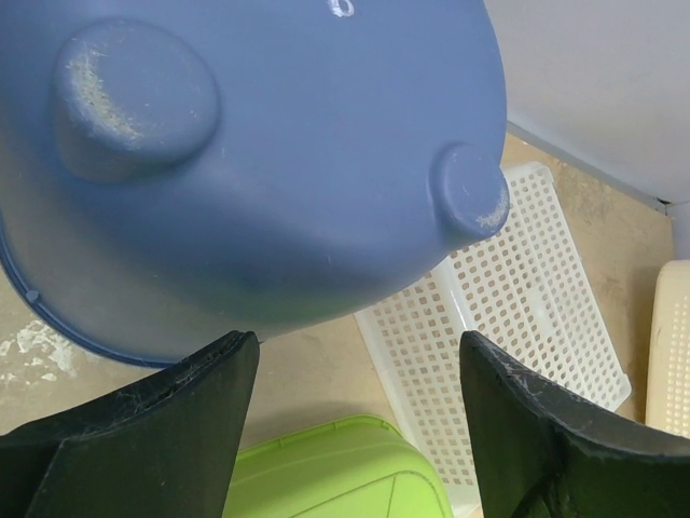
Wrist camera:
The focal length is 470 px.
(1) Is the spot at pixel <313, 450> further away from the camera than the spot at pixel <74, 123>?
A) No B) Yes
Solution: B) Yes
(2) what depth is the spot at pixel <566, 296> at
A) 219 millimeters B) 454 millimeters
Solution: B) 454 millimeters
(3) Would you say the spot at pixel <646, 147> or the spot at pixel <233, 139> is farther from the camera?
A) the spot at pixel <646, 147> B) the spot at pixel <233, 139>
Solution: A) the spot at pixel <646, 147>
(4) What's the straight distance from the spot at pixel <313, 450> over to the spot at pixel <566, 296>?
A) 61 millimeters B) 133 millimeters C) 288 millimeters
Solution: C) 288 millimeters
(5) Say the depth of the spot at pixel <538, 271>.
A) 440 millimeters B) 648 millimeters
Solution: A) 440 millimeters
